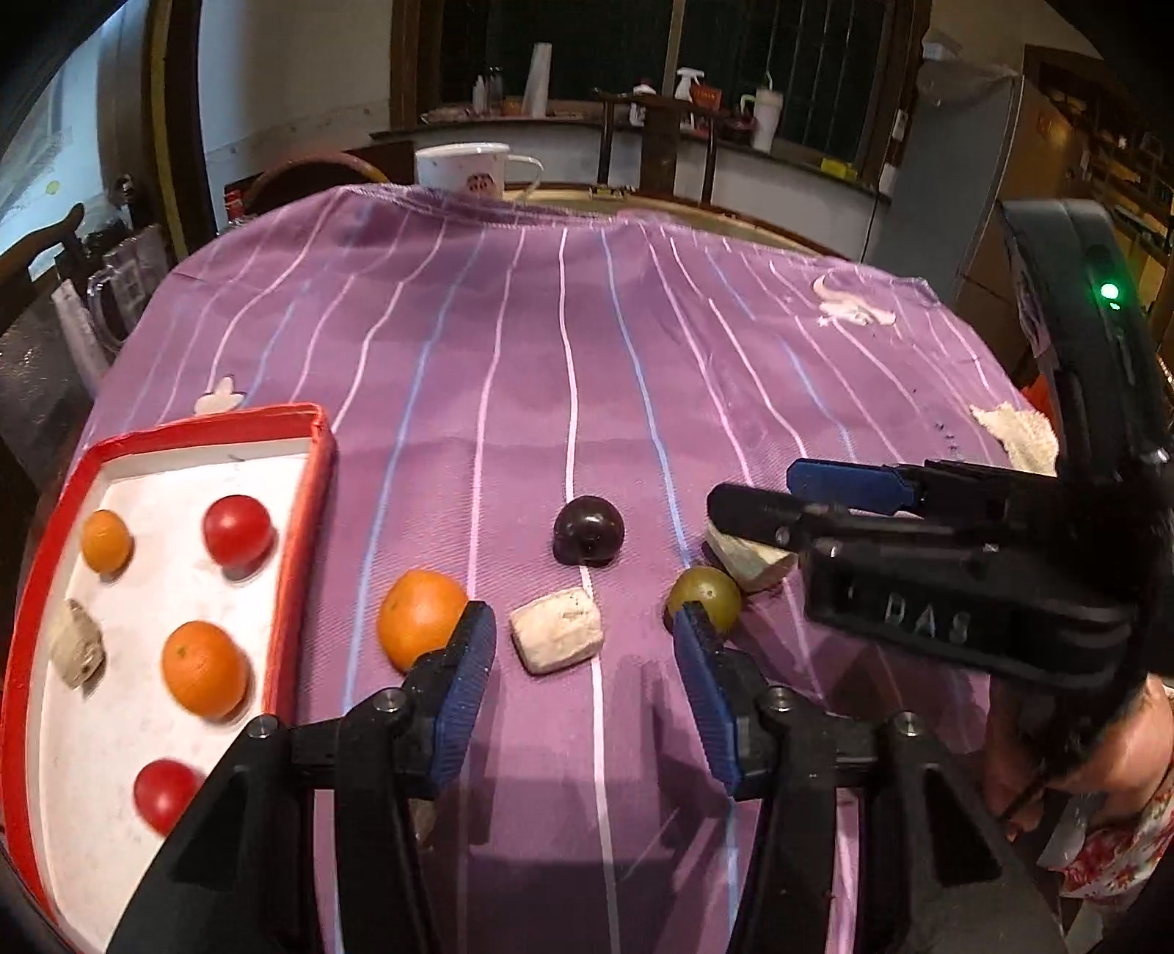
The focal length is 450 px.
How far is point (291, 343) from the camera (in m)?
0.252
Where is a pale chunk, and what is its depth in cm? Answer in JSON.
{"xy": [556, 630], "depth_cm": 13.9}
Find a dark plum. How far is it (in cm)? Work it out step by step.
Pixel: (588, 530)
Edge pixels: (553, 529), (624, 533)
Size in the image = √((624 - 553)² + (533 - 529)²) = 71 px
Actual size ≈ 2.7 cm
Distance = focal length · actual size / size in the image = 450 · 2.7 / 71 = 17.1 cm
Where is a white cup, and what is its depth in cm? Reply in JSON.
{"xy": [463, 169], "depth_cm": 35.6}
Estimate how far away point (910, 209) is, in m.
1.084
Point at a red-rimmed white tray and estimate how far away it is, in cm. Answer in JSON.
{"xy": [305, 470], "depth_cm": 15.8}
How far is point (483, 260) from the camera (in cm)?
36.8
